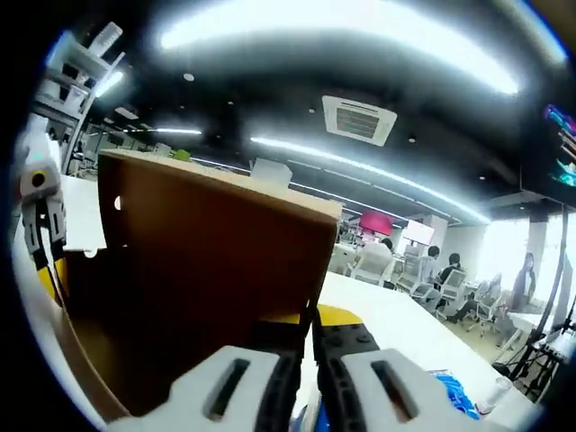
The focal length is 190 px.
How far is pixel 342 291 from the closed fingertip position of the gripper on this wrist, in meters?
0.68

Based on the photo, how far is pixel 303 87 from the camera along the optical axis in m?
2.05

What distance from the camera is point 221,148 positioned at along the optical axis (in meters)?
4.71

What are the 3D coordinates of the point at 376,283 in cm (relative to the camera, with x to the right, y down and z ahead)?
(104.7, 90.4, 244.7)

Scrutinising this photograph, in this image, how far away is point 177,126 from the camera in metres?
3.75

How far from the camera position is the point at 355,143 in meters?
3.00

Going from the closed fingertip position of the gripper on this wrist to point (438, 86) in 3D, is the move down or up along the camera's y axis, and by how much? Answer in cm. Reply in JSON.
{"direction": "up", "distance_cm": 144.0}

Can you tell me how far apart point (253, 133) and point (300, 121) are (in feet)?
4.42

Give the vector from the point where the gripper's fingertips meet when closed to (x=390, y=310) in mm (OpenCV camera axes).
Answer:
(327, 297, 493)

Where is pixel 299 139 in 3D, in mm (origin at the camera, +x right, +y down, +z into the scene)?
(-72, -1566, 3506)

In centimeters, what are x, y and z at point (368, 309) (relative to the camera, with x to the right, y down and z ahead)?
(23.2, 31.8, 59.0)

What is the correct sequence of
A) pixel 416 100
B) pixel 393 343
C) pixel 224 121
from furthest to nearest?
pixel 224 121, pixel 416 100, pixel 393 343

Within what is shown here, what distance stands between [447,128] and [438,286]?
2605mm

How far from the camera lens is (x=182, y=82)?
6.973 feet

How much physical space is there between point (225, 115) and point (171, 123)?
2.01 meters

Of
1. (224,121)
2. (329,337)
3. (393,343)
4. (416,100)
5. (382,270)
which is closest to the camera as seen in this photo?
(329,337)

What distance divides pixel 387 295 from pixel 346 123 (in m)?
2.42

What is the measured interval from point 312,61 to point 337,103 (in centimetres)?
66.7

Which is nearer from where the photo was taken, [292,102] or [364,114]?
[364,114]

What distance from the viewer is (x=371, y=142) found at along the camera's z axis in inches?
106.48

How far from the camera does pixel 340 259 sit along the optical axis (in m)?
3.00

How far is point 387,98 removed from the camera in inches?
69.22

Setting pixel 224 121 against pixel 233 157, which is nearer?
pixel 224 121

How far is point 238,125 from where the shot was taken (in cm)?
348.6

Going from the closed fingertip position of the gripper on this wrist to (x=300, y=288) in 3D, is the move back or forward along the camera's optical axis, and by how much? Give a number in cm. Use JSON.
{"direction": "back", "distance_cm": 2.2}

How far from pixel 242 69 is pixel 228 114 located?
1.43 meters

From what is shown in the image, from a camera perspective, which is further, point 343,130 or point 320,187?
point 320,187
